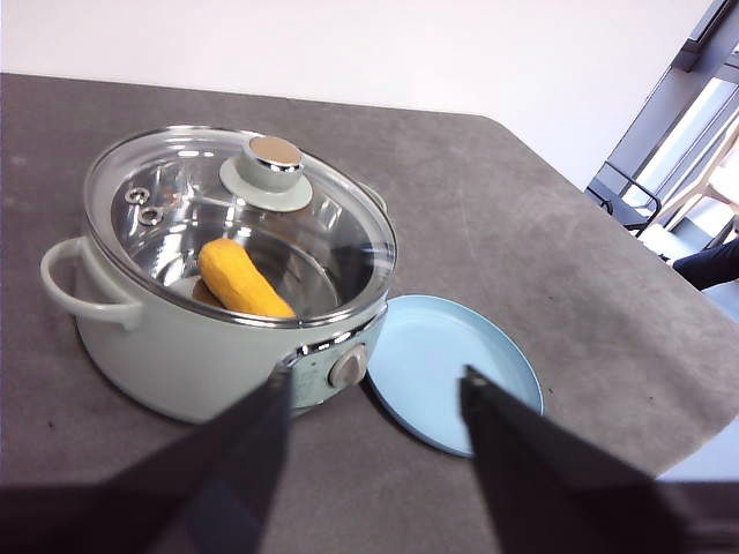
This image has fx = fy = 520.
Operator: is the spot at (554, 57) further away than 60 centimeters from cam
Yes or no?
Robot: yes
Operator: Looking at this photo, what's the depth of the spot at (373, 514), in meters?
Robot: approximately 0.411 meters
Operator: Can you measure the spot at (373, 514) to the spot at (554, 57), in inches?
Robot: approximately 45.1 inches
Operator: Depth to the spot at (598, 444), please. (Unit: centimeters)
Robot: approximately 55.6 centimeters
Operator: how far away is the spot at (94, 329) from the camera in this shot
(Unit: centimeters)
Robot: approximately 37.4 centimeters
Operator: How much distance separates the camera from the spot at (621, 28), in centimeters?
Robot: approximately 127.1 centimeters
